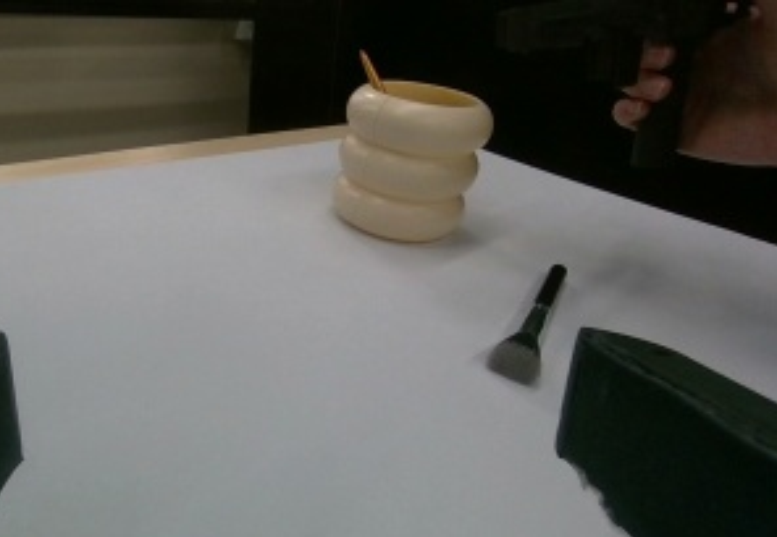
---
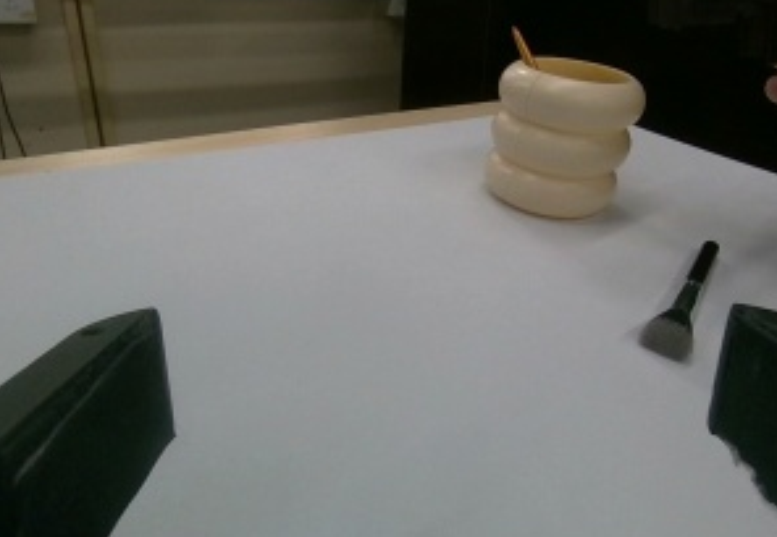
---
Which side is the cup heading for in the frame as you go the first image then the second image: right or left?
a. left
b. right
b.
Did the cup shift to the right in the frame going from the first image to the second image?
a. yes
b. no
a.
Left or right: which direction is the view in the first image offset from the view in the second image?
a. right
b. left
a.
